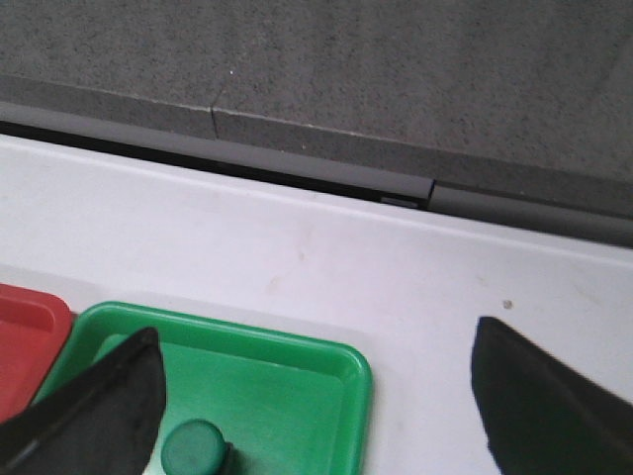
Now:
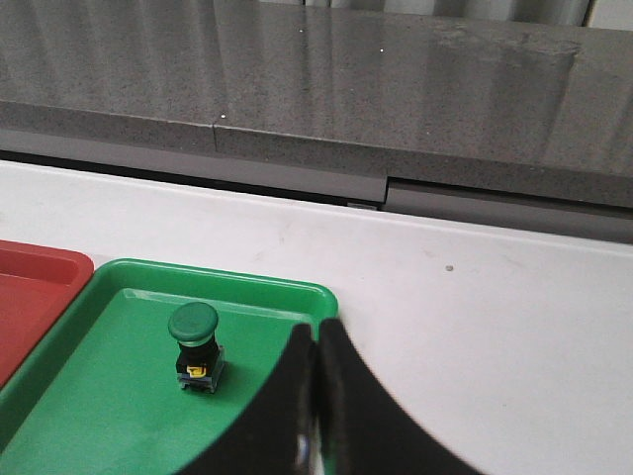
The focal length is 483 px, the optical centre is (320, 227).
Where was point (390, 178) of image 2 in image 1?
[440, 181]
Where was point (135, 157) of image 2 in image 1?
[116, 134]
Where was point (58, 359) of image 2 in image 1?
hidden
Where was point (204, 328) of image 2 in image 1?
[206, 463]
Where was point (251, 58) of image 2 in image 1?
out of view
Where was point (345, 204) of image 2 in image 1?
[379, 199]
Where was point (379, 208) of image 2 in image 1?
[421, 206]
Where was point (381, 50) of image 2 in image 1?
out of view
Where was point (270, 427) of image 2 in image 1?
on the gripper
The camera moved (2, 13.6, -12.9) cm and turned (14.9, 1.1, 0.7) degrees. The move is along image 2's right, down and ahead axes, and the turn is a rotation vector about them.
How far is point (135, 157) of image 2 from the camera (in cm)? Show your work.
Same point in image 1: (116, 134)
Lens distortion: small
With the camera's turn undone = (116, 134) rotated by (-14.9, -1.1, -0.7) degrees = (108, 263)
Disparity in y = 263 − 157 = 106 px
Pixels from centre = 263 − 227 = 36 px
Depth = (focal length × move down − pixels from centre × move ahead) ÷ disparity = (483 × 13.6 − 36 × (-12.9)) ÷ 106 = (6568.8 − (-464.4)) ÷ 106 = 7033.2 ÷ 106 = 66.4 cm
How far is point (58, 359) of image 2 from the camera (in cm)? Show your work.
Same point in image 1: hidden, so can't triangulate
Estimated depth ≈ 42.6 cm
